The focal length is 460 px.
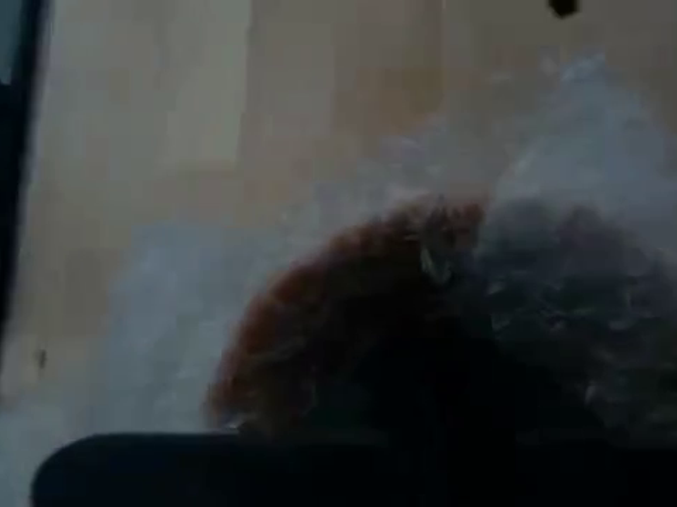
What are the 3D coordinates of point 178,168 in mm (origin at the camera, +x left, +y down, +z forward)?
(68, -37, 203)

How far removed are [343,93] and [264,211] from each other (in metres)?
0.057

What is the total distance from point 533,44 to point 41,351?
24.3 cm

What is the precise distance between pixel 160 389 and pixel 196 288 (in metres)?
0.045

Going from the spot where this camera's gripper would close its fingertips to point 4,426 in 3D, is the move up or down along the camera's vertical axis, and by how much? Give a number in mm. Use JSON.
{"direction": "down", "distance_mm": 58}

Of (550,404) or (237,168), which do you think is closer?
(550,404)

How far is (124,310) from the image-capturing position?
0.675 feet

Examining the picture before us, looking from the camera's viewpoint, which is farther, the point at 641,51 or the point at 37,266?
the point at 37,266

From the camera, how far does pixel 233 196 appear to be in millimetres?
192

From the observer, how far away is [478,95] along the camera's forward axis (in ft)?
0.559

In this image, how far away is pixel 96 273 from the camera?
21.0 cm

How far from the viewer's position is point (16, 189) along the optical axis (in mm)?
231

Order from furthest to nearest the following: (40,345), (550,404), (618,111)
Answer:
(40,345) > (618,111) > (550,404)

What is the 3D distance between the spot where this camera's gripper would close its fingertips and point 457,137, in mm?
92

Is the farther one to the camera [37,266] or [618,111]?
[37,266]

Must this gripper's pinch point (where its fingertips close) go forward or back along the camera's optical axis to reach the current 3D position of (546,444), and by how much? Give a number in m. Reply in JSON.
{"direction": "back", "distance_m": 0.062}

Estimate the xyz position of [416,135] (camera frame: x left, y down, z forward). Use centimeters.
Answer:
(-3.0, -4.5, 17.5)

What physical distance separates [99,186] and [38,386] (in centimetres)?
9.2

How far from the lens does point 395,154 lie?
0.176 metres

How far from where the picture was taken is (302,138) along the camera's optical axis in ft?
0.606

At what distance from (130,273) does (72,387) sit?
56 mm

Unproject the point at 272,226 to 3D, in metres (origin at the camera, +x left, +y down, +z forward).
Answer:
(0.026, -0.011, 0.188)

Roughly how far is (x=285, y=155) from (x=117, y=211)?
0.083 metres

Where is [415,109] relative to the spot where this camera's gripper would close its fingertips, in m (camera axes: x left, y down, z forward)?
(-0.010, -0.075, 0.069)

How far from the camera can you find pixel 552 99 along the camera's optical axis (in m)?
0.160

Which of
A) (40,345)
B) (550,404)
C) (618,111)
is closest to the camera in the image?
(550,404)

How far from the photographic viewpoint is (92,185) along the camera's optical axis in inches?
8.57
